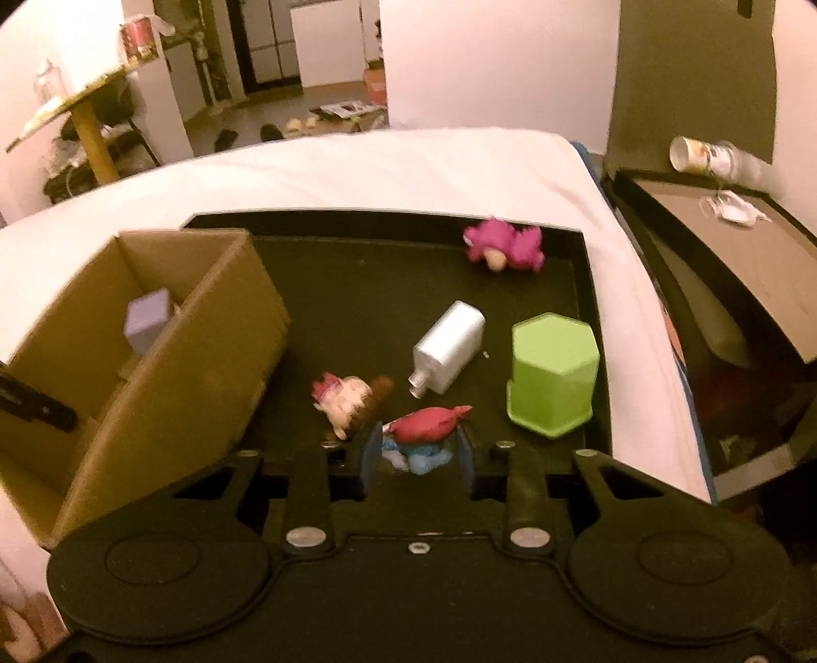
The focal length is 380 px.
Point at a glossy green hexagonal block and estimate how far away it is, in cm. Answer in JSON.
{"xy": [552, 375], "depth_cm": 17.5}
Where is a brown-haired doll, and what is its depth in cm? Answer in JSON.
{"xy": [347, 401], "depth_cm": 19.9}
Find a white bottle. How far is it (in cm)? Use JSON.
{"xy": [447, 354], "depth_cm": 20.9}
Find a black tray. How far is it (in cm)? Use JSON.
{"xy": [357, 285], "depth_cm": 30.0}
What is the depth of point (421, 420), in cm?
13.0
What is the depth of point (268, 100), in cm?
217.5
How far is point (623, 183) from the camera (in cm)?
39.9
